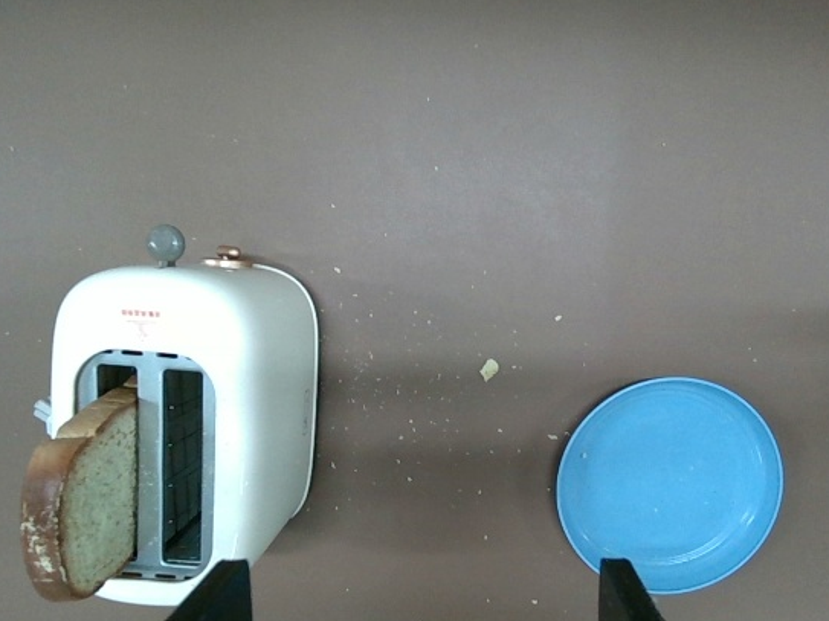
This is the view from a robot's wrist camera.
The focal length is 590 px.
If the toaster stays put, which way does the bread slice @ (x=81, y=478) go to reach it, right or left? Format: JSON

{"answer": "right"}

The blue plate @ (x=670, y=470) is fixed. To meet it, should the bread slice go farther from the camera or closer to the camera? Reply with one of those two words. Format: JSON

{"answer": "farther"}

To end up at the blue plate @ (x=670, y=470), does the toaster have to move farther from the camera or closer to it? Format: JSON

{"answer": "farther"}

which way does the blue plate @ (x=670, y=470) need to move to get to the bread slice? left or right? Format: JSON

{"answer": "left"}

In the displayed image, does the bread slice lie down or up relative to the toaster? Format: JSON

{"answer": "down"}

For moving the toaster to the blue plate @ (x=670, y=470), state the direction in the image: up or down. Format: JSON

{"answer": "down"}

